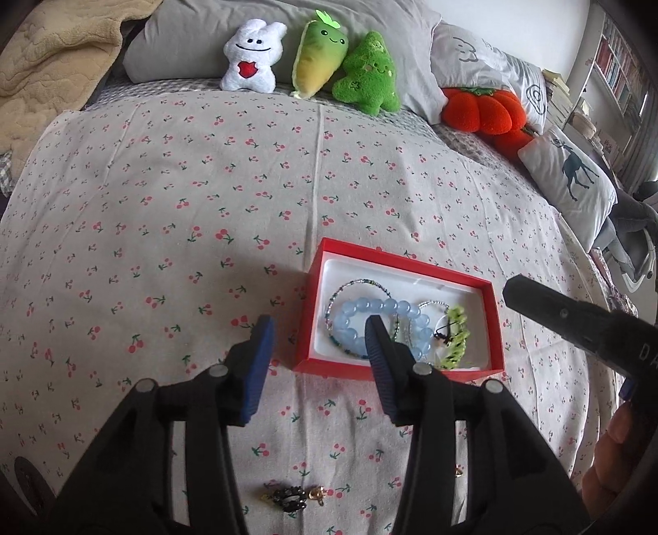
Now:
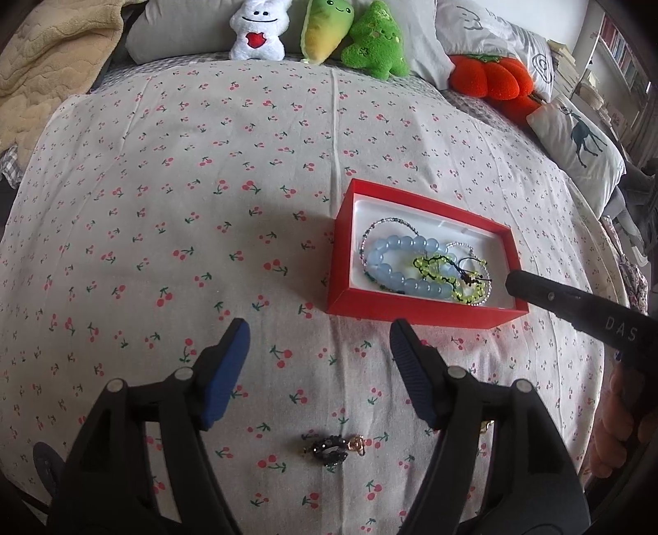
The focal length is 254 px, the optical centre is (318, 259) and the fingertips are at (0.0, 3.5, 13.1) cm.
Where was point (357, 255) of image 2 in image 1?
[323, 320]
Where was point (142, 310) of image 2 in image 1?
[115, 354]
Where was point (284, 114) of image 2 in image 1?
[266, 154]
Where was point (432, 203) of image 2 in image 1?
[408, 261]
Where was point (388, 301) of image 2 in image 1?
[351, 368]
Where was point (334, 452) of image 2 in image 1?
[294, 502]
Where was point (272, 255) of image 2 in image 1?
[240, 311]
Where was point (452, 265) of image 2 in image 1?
[424, 327]
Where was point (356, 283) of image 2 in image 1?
[318, 349]
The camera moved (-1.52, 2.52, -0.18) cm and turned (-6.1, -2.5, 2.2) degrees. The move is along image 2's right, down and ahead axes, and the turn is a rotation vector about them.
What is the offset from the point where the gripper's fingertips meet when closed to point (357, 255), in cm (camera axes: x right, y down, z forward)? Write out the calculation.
Same point in image 1: (323, 320)
Lens distortion: small
With the camera's turn undone = (323, 320) rotated by (6.1, 2.5, -2.2) degrees = (336, 292)
Shift in y = 292 - 255 = 37 px
Pixels from centre = 292 - 259 = 33 px
Depth = (focal length * move down - pixels from centre * move ahead) / shift = (254 * 2.52 - 33 * (-0.18)) / 37 = (640.08 - (-5.94)) / 37 = 646.02 / 37 = 17.5 cm
Right of the camera = (x - centre x) * depth / focal length = (357 - 318) * 17.5 / 254 = 2.7 cm
Down from the camera = (y - centre y) * depth / focal length = (255 - 259) * 17.5 / 254 = -0.3 cm
From the fingertips = (right, down, depth) - fingertips = (2.7, -0.3, 17.5) - (0.0, 3.5, 13.1) = (2.7, -3.8, 4.4) cm
Would closing now pinch that exact spot? no
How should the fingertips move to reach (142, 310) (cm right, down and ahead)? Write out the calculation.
Same point in image 1: (115, 354)
Lens distortion: too large to triangulate
Depth: about 15.5 cm
Right of the camera: about -13.3 cm
Down from the camera: about 3.9 cm
From the fingertips = (right, down, depth) - fingertips = (-13.3, 3.9, 15.5) - (0.0, 3.5, 13.1) = (-13.3, 0.4, 2.4) cm
Would closing now pinch that exact spot? no
